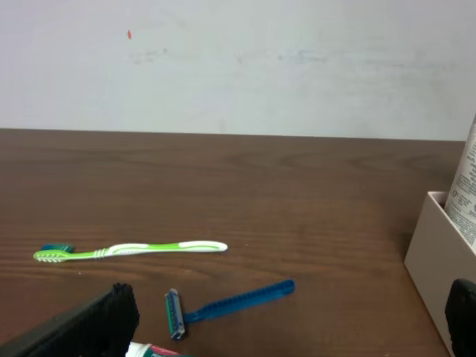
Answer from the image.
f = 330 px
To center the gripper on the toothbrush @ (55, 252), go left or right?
left

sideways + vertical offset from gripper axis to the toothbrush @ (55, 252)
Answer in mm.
left by 232 mm, down by 137 mm

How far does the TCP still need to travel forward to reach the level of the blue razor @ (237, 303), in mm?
143 mm

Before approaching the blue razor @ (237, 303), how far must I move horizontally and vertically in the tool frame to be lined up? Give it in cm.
left by 4.1 cm, down by 15.2 cm

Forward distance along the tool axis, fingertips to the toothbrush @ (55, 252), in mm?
193 mm

